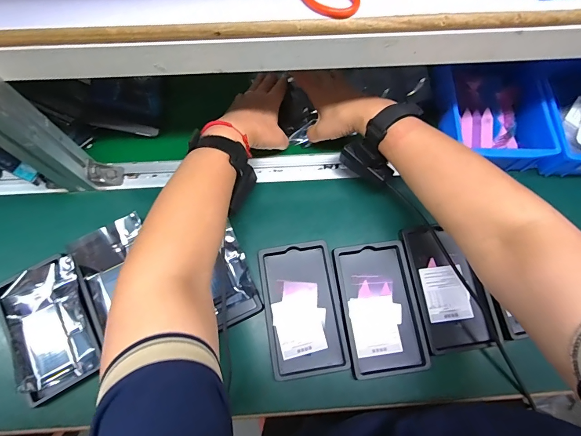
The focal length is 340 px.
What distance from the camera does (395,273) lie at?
45.5cm

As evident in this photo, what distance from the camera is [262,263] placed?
448mm

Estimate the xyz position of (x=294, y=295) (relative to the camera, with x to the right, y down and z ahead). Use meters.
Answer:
(0.005, 0.111, 0.490)

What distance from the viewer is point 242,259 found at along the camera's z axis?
1.456 ft

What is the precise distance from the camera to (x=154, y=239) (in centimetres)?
28.9

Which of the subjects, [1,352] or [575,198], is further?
[575,198]

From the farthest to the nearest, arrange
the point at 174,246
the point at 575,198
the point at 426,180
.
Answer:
the point at 575,198, the point at 426,180, the point at 174,246

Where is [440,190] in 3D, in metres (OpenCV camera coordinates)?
(0.157, -0.028, 0.360)

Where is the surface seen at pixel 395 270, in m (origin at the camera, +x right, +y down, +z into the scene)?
(0.139, 0.070, 0.456)

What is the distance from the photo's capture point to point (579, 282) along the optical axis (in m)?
0.264

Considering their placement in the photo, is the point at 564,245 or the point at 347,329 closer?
the point at 564,245

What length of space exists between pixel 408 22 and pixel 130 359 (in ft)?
1.141

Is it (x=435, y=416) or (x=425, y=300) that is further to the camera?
(x=425, y=300)

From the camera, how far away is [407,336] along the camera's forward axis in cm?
42.6

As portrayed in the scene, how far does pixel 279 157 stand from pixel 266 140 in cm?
7.1

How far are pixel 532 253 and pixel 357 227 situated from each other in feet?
0.730

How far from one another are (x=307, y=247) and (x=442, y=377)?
9.45 inches

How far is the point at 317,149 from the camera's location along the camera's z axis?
1.701 ft

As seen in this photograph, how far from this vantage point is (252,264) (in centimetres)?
44.6

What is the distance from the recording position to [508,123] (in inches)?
19.76

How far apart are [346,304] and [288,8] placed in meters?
0.332

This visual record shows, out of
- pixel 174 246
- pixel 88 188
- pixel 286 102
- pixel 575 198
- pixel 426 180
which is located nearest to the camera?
pixel 174 246

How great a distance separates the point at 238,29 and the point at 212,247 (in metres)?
0.196
